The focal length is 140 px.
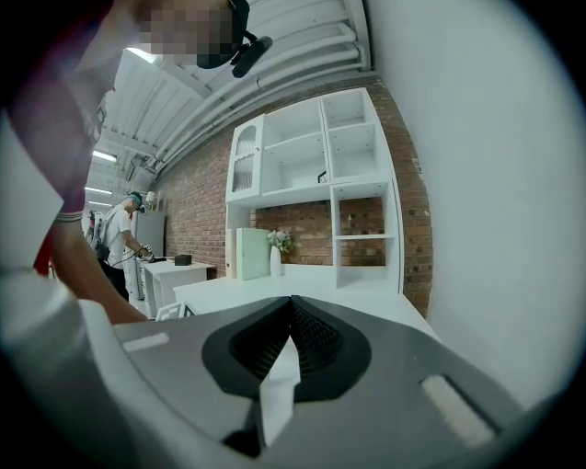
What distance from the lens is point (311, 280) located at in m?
0.806

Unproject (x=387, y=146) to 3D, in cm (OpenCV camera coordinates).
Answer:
(45.6, -42.0, 52.2)

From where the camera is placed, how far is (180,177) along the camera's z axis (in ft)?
6.301

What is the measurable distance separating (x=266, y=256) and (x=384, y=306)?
2.479 feet

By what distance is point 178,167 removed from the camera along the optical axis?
6.668 ft

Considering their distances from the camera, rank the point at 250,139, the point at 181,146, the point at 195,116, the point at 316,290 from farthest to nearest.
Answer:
the point at 181,146 > the point at 195,116 > the point at 250,139 > the point at 316,290

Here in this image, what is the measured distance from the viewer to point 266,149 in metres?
0.800

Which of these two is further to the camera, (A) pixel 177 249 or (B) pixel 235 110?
(A) pixel 177 249

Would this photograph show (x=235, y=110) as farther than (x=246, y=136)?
Yes

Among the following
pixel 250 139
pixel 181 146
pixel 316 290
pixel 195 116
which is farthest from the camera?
pixel 181 146

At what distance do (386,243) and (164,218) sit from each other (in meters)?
3.218

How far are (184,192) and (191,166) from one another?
425 millimetres

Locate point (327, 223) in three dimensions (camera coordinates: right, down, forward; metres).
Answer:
(0.239, -0.072, 0.931)

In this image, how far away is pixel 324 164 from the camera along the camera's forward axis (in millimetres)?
885

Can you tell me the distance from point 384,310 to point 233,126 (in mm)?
2218

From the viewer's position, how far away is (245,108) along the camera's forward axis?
4.129 feet

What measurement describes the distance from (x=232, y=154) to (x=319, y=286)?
1.073m

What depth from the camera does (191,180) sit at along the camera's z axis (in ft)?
5.636

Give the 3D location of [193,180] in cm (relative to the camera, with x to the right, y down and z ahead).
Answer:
(-145.1, -77.9, 169.6)

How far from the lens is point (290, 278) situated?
0.864 m

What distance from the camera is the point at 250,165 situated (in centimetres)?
82.6

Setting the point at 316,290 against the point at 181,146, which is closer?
the point at 316,290

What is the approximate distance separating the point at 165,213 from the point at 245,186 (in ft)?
8.311
